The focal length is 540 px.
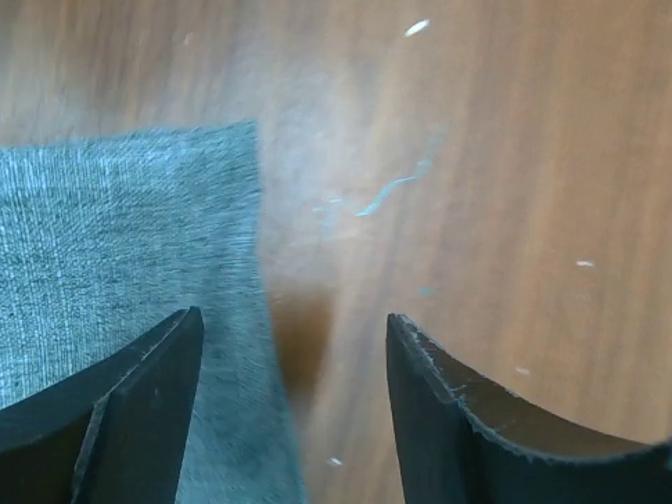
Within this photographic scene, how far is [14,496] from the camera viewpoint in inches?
2.22

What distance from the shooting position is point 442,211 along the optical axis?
7.56 inches

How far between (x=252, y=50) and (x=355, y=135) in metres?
0.04

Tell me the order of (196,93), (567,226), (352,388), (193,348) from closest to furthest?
(193,348)
(196,93)
(352,388)
(567,226)

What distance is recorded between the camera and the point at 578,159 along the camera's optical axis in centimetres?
21.0

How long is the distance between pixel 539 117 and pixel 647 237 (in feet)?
0.23

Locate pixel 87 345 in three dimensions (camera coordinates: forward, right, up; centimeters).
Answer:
(15.2, -7.1, -2.7)

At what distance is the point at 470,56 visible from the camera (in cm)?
19.2

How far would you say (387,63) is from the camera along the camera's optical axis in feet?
0.60

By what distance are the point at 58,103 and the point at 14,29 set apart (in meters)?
0.02

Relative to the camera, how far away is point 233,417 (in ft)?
0.55

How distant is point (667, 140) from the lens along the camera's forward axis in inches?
8.82

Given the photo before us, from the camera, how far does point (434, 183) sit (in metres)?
0.19

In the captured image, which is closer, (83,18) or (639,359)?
(83,18)

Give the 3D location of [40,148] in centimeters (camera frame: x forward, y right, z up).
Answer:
(14.5, -8.2, 2.9)

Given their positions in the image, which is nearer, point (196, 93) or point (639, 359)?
point (196, 93)

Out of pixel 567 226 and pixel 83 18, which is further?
pixel 567 226

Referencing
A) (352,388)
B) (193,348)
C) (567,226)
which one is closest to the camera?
(193,348)

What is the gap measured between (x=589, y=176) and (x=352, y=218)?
0.10 metres

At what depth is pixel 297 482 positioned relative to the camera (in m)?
0.18

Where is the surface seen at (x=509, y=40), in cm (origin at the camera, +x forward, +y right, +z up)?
(19.7, 6.4, 7.8)

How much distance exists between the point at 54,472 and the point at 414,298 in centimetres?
14.0

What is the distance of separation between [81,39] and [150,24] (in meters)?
0.02
